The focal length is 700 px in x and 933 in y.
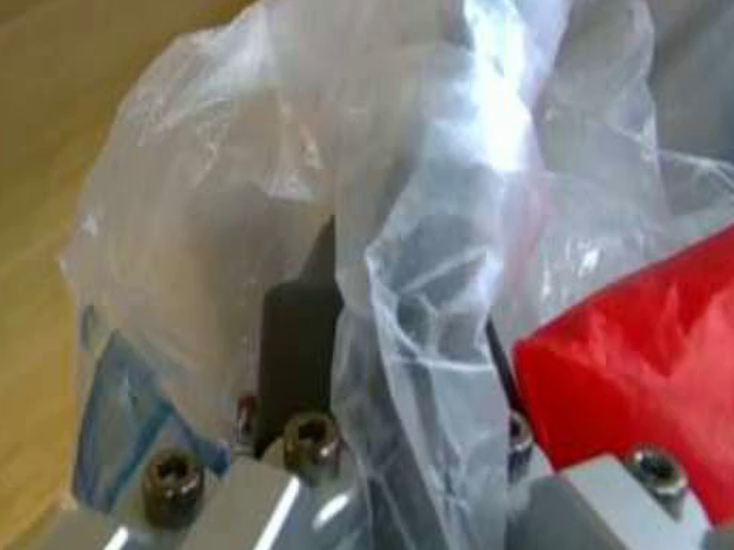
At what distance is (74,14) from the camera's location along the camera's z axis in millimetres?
557

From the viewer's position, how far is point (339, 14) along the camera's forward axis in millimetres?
144

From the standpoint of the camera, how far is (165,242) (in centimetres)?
14.3

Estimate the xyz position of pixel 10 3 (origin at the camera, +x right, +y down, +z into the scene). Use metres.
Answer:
(-0.294, -0.169, 0.542)

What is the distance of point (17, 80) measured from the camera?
0.508m

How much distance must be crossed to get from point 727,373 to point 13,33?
54.5cm

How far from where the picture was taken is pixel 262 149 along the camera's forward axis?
14.2cm

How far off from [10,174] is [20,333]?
102mm

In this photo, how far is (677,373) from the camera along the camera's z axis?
153 mm

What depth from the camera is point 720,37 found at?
9.18 inches

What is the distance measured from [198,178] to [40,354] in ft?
1.071

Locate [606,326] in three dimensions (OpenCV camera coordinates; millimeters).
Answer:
(52, 8, 158)

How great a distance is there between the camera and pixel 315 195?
13.6 centimetres

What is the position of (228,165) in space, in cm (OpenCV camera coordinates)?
(-2.9, -1.7, 14.3)

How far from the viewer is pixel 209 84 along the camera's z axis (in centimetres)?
15.2
